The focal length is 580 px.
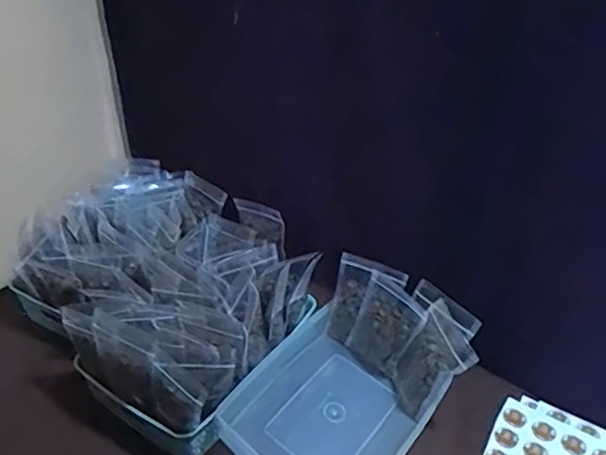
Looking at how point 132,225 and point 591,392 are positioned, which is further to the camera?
point 132,225

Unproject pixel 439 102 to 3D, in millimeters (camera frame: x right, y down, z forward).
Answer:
(192, -178, 834)

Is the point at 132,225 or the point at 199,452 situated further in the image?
the point at 132,225

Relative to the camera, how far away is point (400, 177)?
897 mm

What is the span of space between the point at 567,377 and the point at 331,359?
13.55 inches

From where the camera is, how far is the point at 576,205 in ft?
2.752

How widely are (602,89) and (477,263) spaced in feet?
0.951

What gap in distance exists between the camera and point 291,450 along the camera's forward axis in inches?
30.51

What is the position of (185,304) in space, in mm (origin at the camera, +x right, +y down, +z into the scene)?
(-162, 105, 784)

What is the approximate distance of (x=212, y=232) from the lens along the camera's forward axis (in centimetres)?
91.6

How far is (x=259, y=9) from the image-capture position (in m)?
1.003

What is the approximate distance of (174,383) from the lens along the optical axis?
71.6cm

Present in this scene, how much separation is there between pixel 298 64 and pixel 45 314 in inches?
26.05

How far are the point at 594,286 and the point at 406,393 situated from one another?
30.8cm

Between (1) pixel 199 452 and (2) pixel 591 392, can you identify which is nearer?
(1) pixel 199 452

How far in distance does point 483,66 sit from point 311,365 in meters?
0.491

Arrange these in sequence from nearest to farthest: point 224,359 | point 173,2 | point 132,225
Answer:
1. point 224,359
2. point 132,225
3. point 173,2

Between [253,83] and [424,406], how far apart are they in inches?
25.51

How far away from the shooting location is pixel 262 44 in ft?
3.453

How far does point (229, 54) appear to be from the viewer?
1005 mm

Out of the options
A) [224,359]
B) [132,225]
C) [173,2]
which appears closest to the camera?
[224,359]

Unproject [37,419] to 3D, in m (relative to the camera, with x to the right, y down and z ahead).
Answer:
(-0.416, 0.301, 0.881)

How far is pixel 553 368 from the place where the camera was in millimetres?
876
